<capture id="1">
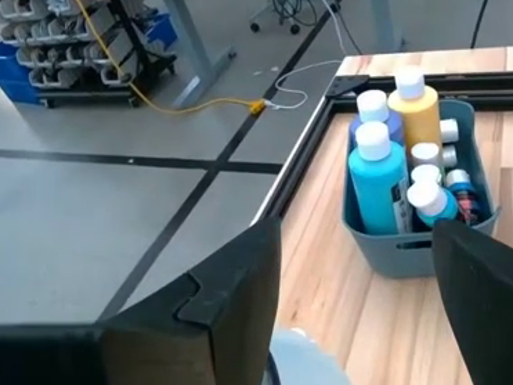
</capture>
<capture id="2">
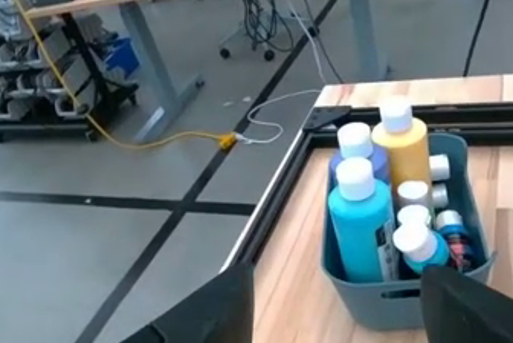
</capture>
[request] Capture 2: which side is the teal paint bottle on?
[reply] right
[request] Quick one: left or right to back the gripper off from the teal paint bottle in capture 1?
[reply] left
